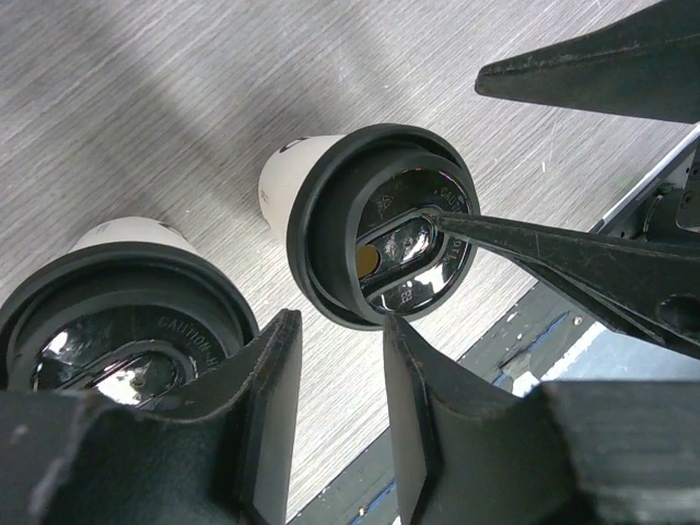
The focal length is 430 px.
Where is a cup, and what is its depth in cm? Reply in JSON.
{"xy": [351, 202], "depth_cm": 14.8}
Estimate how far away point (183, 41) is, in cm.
21.9
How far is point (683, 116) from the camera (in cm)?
14.1
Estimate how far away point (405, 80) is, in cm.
27.9
